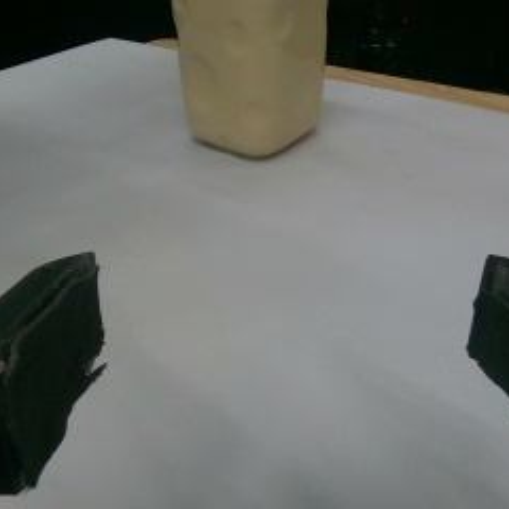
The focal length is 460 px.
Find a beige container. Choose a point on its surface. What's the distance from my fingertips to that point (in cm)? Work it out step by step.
Where the fingertips would meet: at (275, 281), depth ≈ 11.2 cm
Beige container: at (253, 41), depth ≈ 27.1 cm
Forward = object depth − fingertip depth = 27.1 − 11.2 = 15.9 cm
Right of the fingertips ≈ 0.0 cm
Down from the fingertips ≈ -13.2 cm
Total distance = √(forward² + right² + down²) = √(15.9² + 0.0² + (-13.2)²) = 20.7 cm
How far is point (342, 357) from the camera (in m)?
0.188
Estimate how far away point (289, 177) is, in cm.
30.6
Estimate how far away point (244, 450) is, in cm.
15.9
